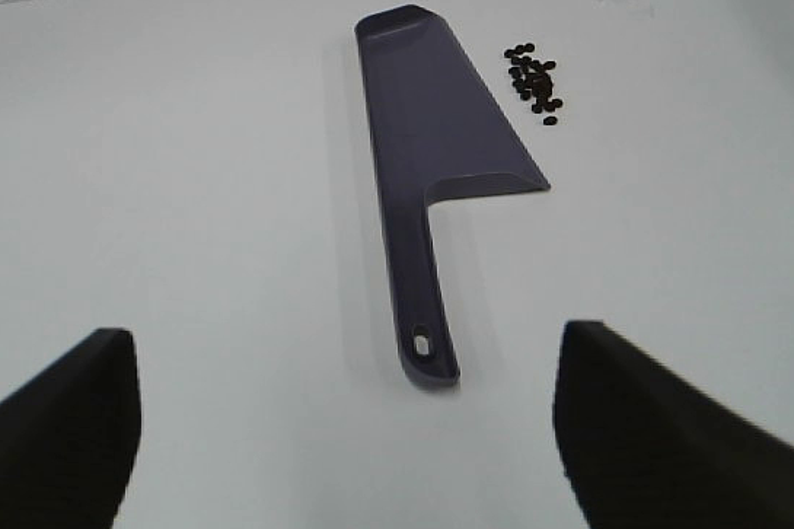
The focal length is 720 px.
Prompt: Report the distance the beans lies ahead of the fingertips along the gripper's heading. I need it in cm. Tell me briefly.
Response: 40.6 cm ahead.

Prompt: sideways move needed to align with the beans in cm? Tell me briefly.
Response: 14.3 cm right, approximately.

